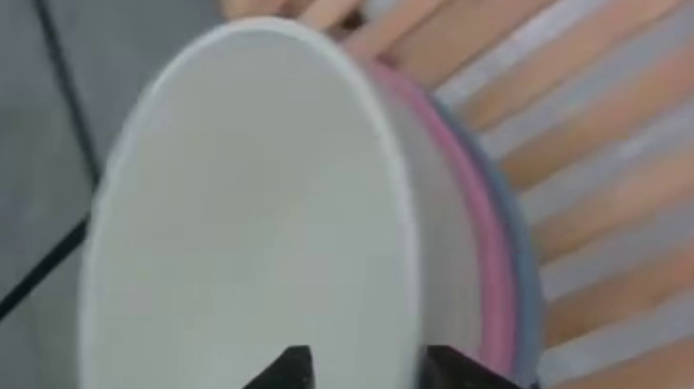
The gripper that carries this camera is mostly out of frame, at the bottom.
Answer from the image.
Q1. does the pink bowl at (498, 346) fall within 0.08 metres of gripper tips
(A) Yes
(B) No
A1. A

